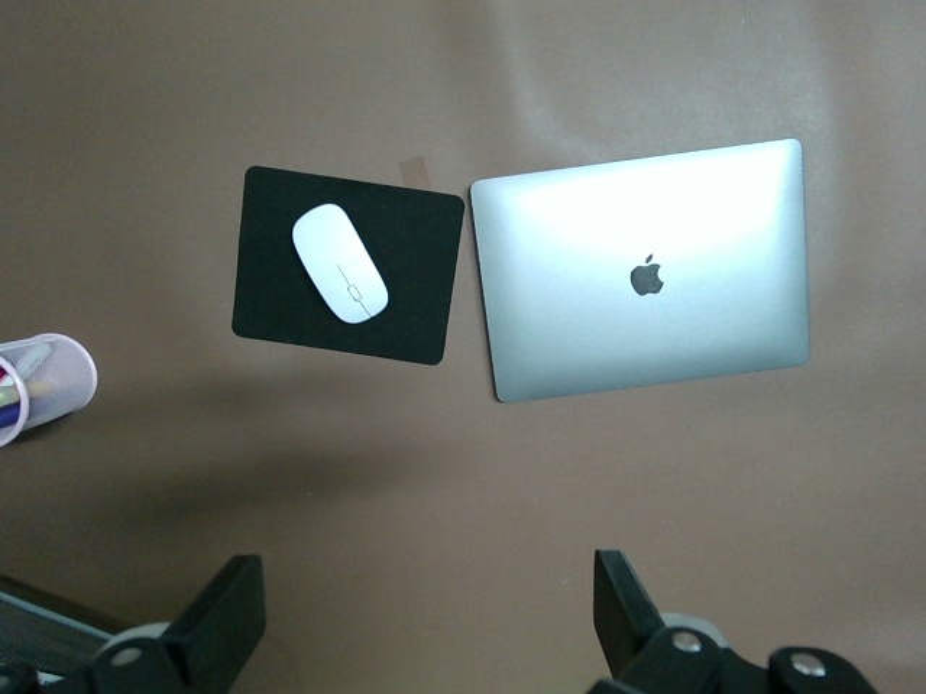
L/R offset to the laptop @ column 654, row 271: 18.5 centimetres right
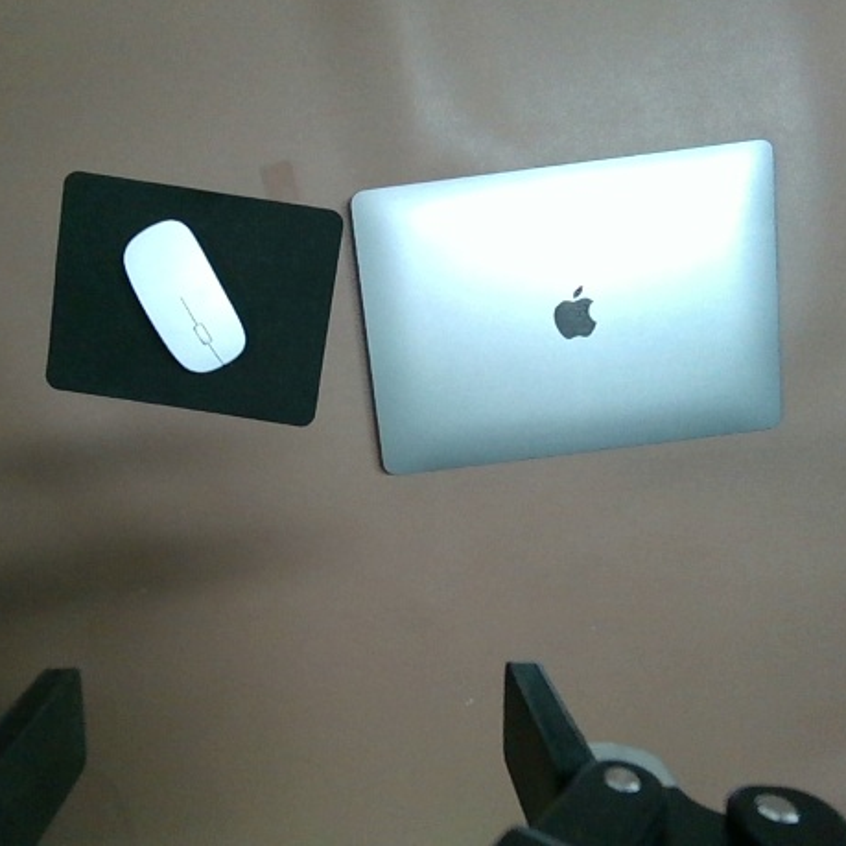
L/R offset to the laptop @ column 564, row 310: 17.2 centimetres right
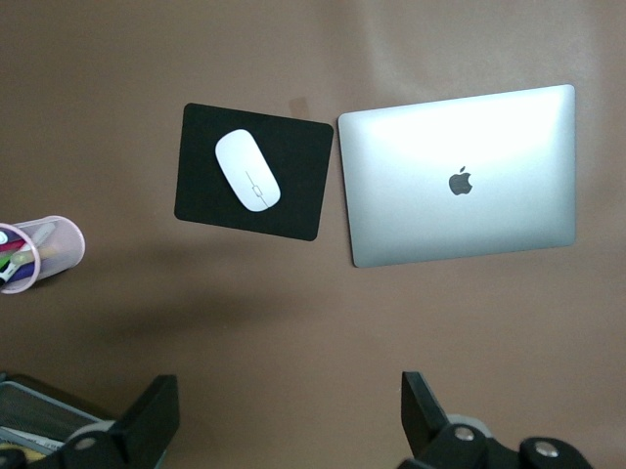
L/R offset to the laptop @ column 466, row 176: 21.0 centimetres right
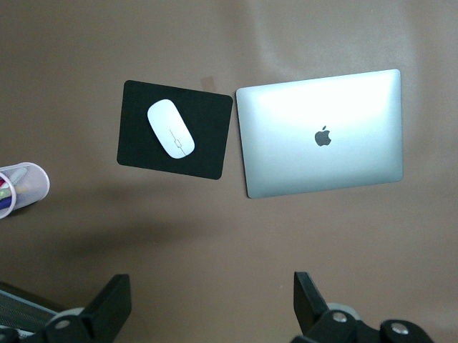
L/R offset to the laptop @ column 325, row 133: 18.7 centimetres right
